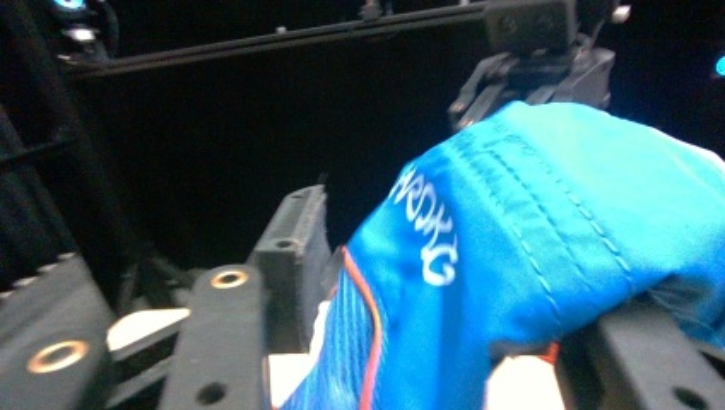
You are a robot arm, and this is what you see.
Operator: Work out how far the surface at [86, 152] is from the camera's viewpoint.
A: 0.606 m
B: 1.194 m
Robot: B
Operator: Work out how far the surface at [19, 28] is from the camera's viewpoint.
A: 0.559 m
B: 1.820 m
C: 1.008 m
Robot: C
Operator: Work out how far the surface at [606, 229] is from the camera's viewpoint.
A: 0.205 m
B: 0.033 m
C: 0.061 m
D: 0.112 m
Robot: C
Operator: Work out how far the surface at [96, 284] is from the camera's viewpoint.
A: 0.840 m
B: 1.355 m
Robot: B
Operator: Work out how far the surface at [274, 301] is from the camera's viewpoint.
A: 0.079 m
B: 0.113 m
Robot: A
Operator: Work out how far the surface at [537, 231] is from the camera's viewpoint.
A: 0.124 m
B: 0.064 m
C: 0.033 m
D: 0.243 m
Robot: B
